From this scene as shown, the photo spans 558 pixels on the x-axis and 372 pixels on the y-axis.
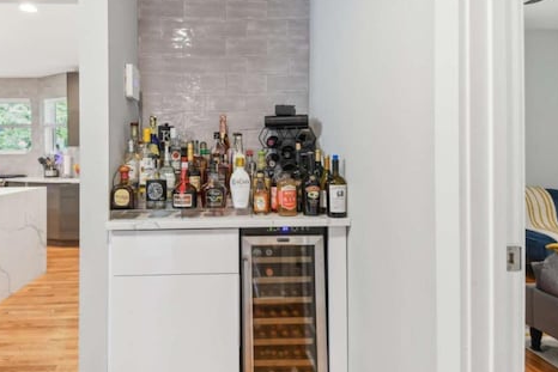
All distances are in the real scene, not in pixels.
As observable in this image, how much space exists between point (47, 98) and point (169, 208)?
5.16m

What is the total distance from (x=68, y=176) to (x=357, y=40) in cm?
520

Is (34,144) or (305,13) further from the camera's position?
(34,144)

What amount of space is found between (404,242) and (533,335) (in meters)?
1.88

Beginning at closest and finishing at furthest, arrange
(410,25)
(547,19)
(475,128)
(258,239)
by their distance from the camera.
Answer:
(475,128), (410,25), (258,239), (547,19)

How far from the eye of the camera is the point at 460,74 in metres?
1.01

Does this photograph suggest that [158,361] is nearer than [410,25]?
No

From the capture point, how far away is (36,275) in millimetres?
3718

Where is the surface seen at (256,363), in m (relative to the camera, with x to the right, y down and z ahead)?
(-0.11, 0.80, 1.84)

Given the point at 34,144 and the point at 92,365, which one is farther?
the point at 34,144

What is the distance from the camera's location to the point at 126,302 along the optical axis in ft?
5.52

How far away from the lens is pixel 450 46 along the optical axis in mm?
1027

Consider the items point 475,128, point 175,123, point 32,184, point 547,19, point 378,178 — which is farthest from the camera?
point 32,184

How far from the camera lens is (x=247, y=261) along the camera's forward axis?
70.3 inches

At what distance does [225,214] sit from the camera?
182cm

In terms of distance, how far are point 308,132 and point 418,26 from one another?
1.04 meters

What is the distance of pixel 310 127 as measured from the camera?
2271 mm

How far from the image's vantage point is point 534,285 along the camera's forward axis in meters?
2.68

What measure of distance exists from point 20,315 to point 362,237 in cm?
265

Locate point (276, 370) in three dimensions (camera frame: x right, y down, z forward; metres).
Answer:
(-0.02, 0.84, 1.87)

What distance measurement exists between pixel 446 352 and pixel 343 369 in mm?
823

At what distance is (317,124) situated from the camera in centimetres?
220

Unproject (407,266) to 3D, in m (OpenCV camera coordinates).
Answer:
(0.39, 0.25, 1.30)
